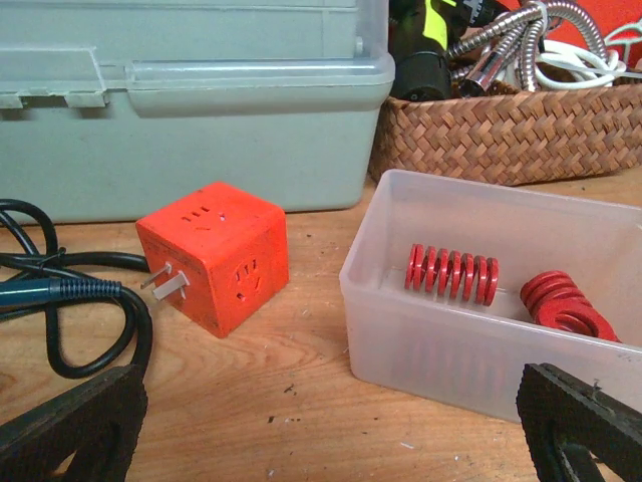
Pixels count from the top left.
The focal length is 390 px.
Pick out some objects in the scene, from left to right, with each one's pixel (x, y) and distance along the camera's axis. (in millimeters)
black cable: [30, 264], 226 mm
gray plastic toolbox: [110, 109], 241 mm
red cube power adapter: [218, 253], 194 mm
translucent plastic bin: [471, 356], 160 mm
red coil spring: [478, 274], 228 mm
brown woven basket: [506, 137], 321 mm
silver metal flexible hose: [527, 60], 330 mm
red coil spring: [553, 299], 210 mm
white cable: [588, 70], 352 mm

